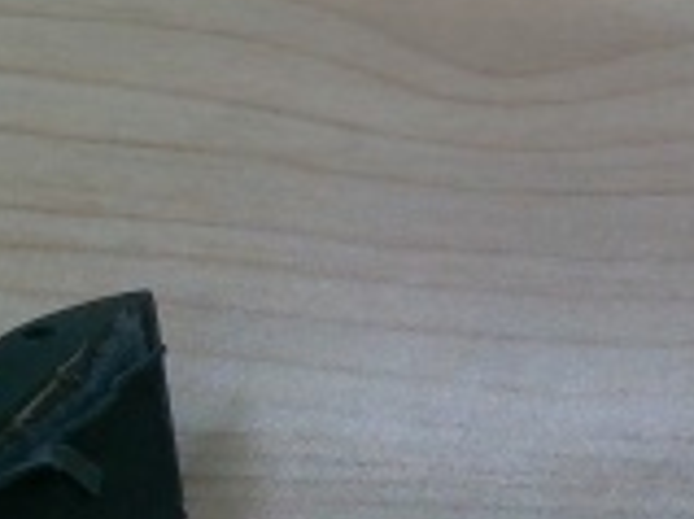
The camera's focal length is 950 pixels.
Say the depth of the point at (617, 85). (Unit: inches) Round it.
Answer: 6 in.
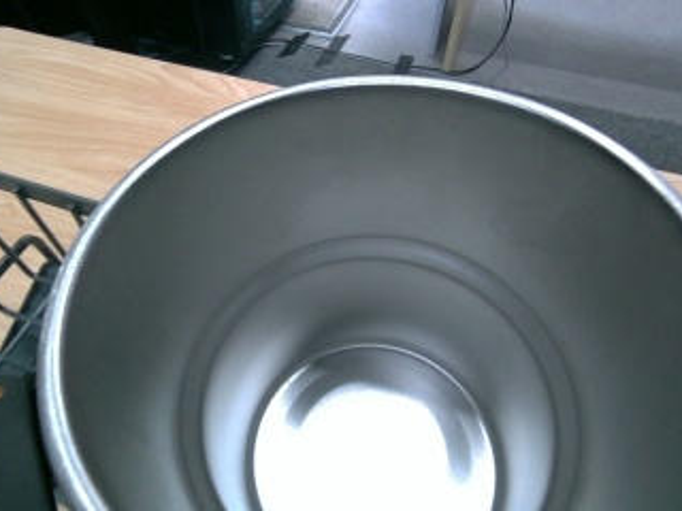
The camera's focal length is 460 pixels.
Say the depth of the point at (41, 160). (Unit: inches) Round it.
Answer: 13 in.
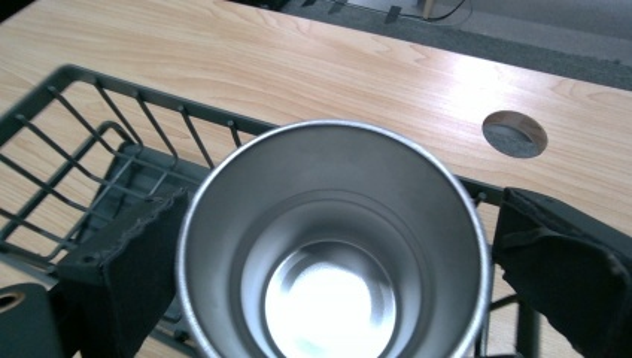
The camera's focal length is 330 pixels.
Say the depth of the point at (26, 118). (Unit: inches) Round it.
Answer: 6 in.
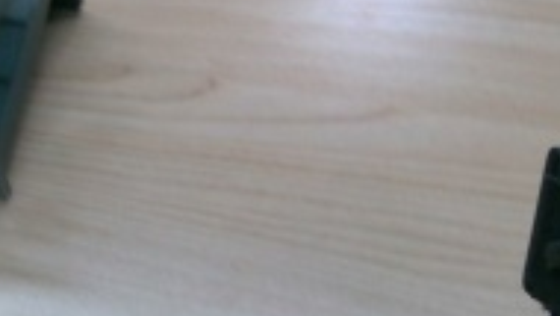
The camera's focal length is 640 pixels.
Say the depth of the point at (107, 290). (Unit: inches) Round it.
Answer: 8 in.
